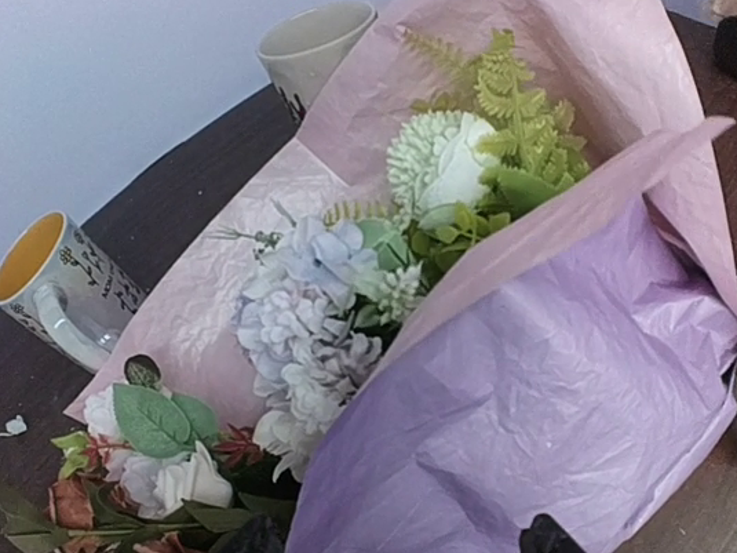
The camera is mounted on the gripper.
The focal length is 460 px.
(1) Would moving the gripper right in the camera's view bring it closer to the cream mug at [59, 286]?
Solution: no
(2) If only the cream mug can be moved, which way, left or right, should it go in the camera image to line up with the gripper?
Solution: right
